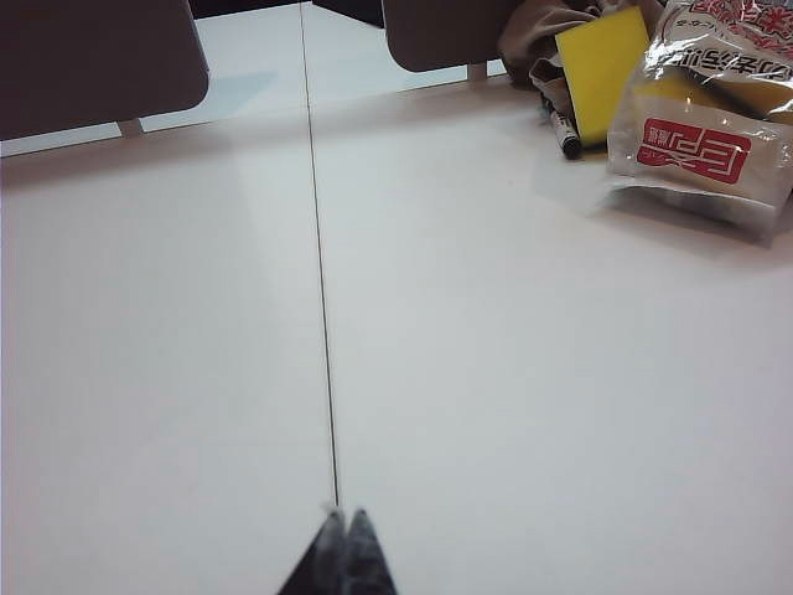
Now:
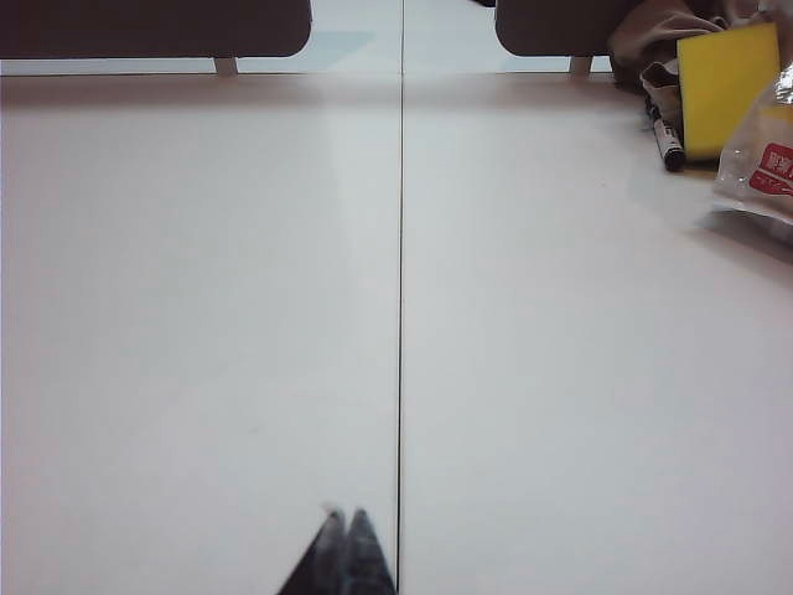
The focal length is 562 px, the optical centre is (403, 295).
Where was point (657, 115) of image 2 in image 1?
[551, 108]
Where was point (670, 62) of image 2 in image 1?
[555, 56]
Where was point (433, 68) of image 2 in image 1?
[338, 97]
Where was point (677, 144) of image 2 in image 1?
[572, 133]
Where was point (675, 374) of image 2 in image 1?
[592, 353]
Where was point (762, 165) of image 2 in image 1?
[645, 140]
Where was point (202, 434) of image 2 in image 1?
[137, 503]
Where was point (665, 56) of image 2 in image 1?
[550, 51]
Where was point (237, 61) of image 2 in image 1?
[141, 121]
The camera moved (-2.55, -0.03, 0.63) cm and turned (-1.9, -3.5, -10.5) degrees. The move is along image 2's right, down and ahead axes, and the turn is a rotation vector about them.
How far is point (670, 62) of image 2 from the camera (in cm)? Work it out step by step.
Match in image 1: (555, 56)
Lens distortion: small
Without the rotation = (555, 56) rotated by (1.9, 3.5, 10.5) degrees = (639, 65)
Shift in x = 639 - 670 = -31 px
Pixels from centre = 639 - 403 = 236 px
Depth = (focal length * move right - pixels from centre * move ahead) / shift = (562 * (-2.55) - 236 * 0.63) / (-31) = (-1433.1 - 148.68) / (-31) = -1581.78 / (-31) = 51.0 cm
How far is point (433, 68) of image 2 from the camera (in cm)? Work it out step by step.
Match in image 1: (338, 97)
Lens distortion: small
Without the rotation = (338, 97) rotated by (1.9, 3.5, 10.5) degrees = (411, 71)
Shift in x = 411 - 433 = -22 px
Pixels from centre = 411 - 403 = 8 px
Depth = (focal length * move right - pixels from centre * move ahead) / shift = (562 * (-2.55) - 8 * 0.63) / (-22) = (-1433.1 - 5.04) / (-22) = -1438.14 / (-22) = 65.4 cm
